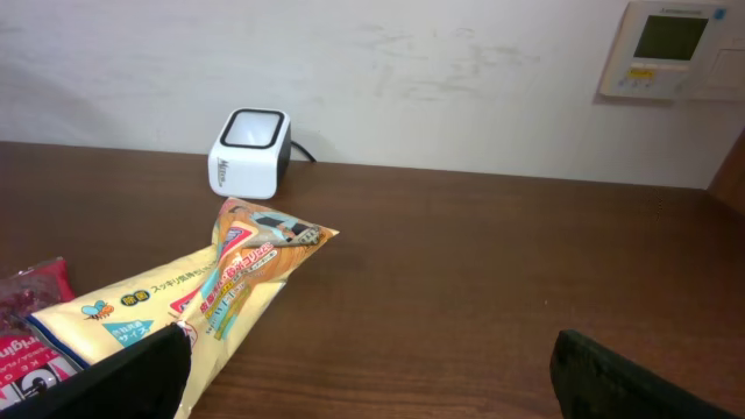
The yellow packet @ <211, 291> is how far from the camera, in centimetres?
28.5 centimetres

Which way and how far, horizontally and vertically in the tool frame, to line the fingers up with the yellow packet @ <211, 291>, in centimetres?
12.0 centimetres to the left, 10.4 centimetres down

